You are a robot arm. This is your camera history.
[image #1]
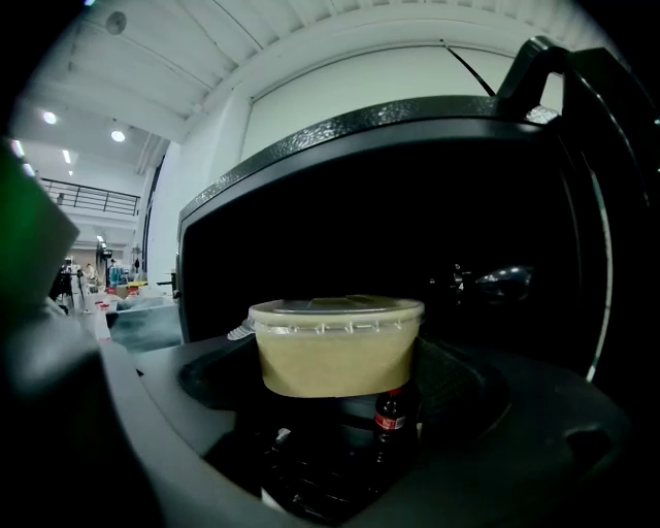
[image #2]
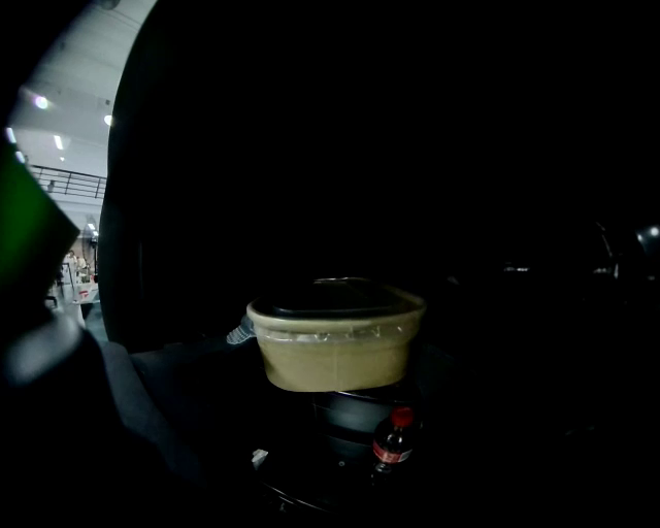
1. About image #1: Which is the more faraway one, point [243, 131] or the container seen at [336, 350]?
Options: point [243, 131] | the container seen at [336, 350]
point [243, 131]
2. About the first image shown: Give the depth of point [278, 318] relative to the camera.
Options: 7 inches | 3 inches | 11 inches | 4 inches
3 inches
